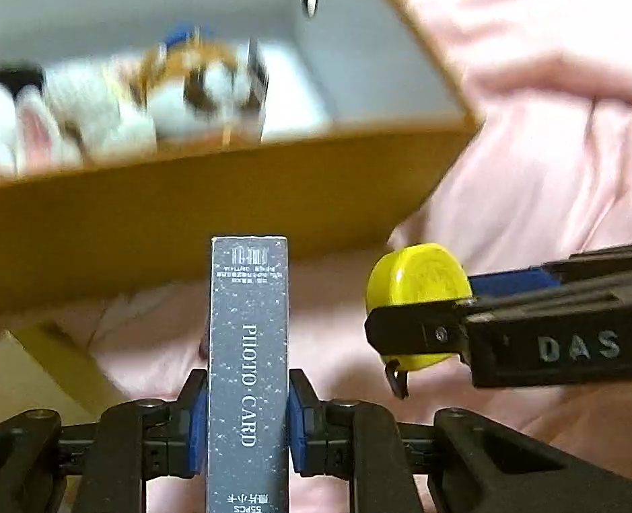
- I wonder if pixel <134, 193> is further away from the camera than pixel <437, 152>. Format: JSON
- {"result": false}
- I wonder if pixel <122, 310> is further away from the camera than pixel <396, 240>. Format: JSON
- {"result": false}
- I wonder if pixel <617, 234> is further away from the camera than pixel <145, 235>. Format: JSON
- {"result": true}
